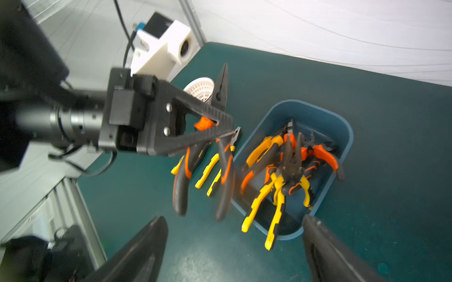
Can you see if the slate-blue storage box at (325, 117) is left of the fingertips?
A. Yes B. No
B.
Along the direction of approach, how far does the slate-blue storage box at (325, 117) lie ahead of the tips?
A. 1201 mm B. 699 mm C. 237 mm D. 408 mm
C.
